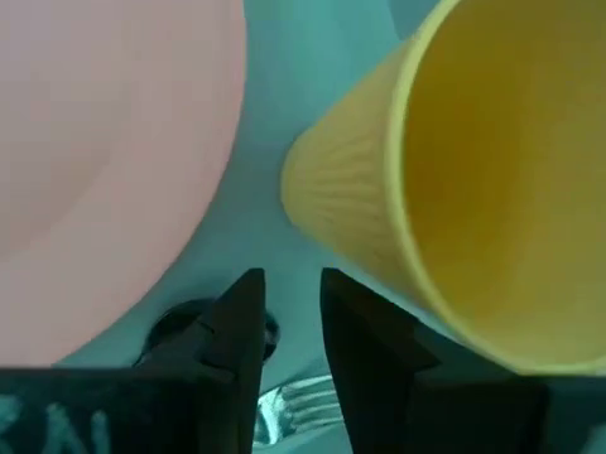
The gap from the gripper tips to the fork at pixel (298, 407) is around 3.5 inches.
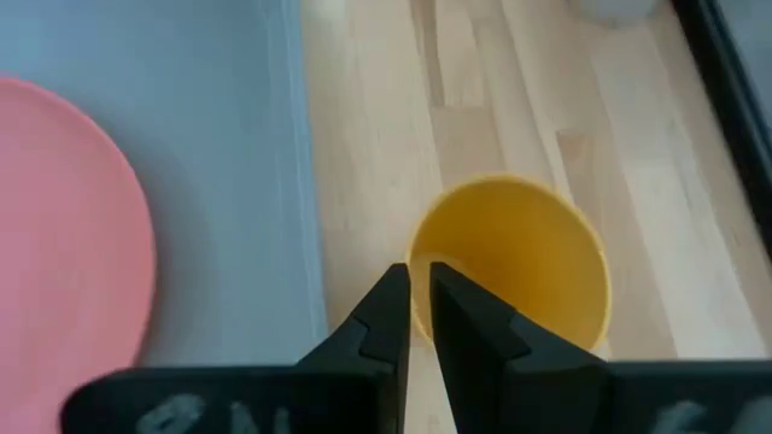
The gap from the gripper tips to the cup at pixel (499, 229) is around 3.1 inches.
